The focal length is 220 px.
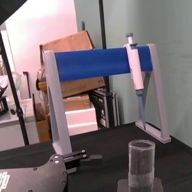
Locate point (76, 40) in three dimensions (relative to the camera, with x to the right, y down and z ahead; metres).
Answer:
(-0.145, -0.419, 1.747)

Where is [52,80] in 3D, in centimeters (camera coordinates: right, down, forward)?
(-9.5, -3.3, 51.5)

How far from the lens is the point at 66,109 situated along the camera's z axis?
1747mm

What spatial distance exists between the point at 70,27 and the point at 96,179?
2.356 m

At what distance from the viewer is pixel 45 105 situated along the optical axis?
2.301m

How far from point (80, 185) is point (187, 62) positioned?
70.9 centimetres

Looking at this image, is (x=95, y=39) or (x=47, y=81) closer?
(x=47, y=81)

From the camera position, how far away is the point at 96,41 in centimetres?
206.5

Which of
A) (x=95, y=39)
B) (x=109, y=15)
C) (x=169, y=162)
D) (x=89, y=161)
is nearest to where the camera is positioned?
(x=89, y=161)

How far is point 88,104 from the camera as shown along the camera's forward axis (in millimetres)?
1769

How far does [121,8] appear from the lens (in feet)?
4.803

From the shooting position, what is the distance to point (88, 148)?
64.7 cm

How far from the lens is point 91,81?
183.7 centimetres

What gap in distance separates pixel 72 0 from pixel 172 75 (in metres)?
1.904

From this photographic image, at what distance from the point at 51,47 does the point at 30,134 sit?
0.766 metres

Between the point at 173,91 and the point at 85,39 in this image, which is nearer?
the point at 173,91

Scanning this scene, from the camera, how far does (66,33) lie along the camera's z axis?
2624 mm
